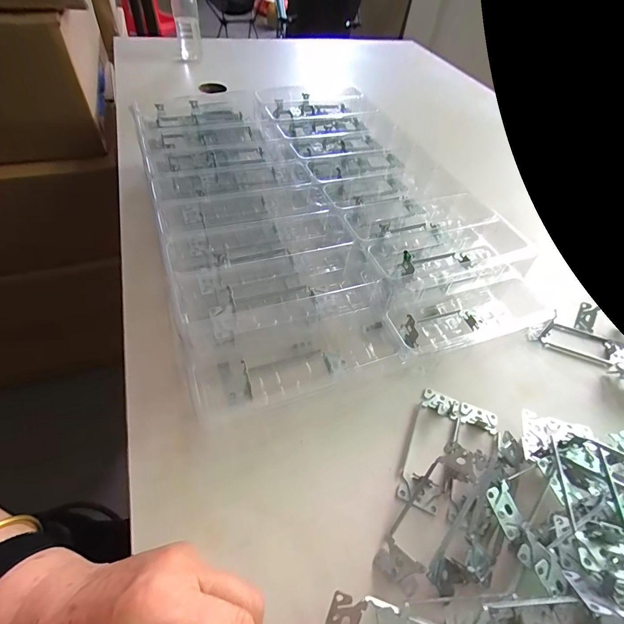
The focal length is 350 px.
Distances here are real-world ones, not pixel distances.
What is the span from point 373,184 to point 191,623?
16.02 inches

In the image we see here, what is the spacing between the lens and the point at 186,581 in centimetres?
18.1

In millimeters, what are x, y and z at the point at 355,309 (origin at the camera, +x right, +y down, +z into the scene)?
(38, -3, 305)

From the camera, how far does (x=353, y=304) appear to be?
0.306m

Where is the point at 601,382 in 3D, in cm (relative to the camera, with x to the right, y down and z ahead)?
(30.0, 7.3, 36.1)

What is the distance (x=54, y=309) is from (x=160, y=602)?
970 millimetres

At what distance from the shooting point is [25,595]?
18.9 centimetres

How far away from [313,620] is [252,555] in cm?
5.6

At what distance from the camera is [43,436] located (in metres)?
1.029

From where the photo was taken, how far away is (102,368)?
104.5 cm

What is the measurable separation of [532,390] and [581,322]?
11.3 cm

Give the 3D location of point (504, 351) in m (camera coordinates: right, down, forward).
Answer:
(0.205, 0.042, 0.371)

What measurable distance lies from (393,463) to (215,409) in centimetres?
15.4

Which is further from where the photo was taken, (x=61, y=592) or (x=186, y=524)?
(x=186, y=524)

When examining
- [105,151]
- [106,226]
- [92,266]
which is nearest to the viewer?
[105,151]

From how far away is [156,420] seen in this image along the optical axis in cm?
29.8

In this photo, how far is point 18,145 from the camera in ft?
2.018

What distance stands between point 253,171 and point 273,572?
382mm

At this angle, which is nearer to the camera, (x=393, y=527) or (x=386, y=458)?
(x=393, y=527)

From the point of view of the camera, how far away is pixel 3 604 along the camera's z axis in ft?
0.609

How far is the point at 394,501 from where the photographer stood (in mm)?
272

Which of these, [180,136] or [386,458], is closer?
[386,458]

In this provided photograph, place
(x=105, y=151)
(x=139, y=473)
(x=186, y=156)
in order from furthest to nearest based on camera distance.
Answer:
(x=105, y=151) > (x=186, y=156) > (x=139, y=473)
